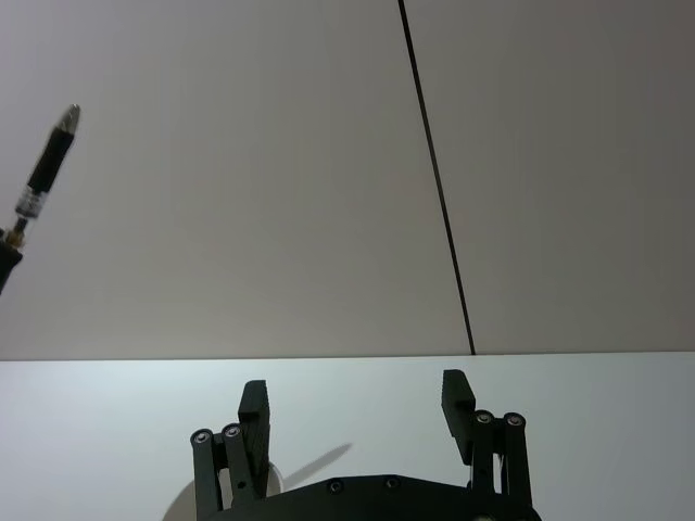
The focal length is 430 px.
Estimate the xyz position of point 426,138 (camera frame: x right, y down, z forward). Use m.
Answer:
(0.073, -0.110, 0.383)

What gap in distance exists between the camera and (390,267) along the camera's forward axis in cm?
47.4

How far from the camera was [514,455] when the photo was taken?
0.463 feet

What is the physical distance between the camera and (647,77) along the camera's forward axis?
0.302 meters

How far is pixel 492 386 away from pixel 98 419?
0.555 meters

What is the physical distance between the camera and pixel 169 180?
1.654 ft

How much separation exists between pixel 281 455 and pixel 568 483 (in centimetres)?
28.4

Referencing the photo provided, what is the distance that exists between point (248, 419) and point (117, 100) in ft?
1.458

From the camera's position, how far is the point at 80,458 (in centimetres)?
57.0

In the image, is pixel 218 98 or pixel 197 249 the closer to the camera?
pixel 218 98

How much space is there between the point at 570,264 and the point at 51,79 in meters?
0.587

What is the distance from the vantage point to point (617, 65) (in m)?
0.305

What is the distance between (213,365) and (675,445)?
55.9cm

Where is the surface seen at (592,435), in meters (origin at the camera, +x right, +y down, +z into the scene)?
(0.221, 0.156, 0.378)

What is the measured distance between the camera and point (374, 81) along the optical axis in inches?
14.61

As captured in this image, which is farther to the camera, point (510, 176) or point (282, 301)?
point (282, 301)

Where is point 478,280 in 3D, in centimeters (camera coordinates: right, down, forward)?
(14.0, 2.1, 44.7)

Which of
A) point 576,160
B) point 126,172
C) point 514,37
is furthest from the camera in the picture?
point 126,172

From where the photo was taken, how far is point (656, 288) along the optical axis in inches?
15.22

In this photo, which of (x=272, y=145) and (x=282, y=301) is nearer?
(x=272, y=145)

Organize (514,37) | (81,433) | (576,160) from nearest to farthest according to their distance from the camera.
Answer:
(514,37) → (576,160) → (81,433)

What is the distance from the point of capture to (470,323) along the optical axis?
482mm

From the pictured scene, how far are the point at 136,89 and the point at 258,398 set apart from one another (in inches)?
16.48
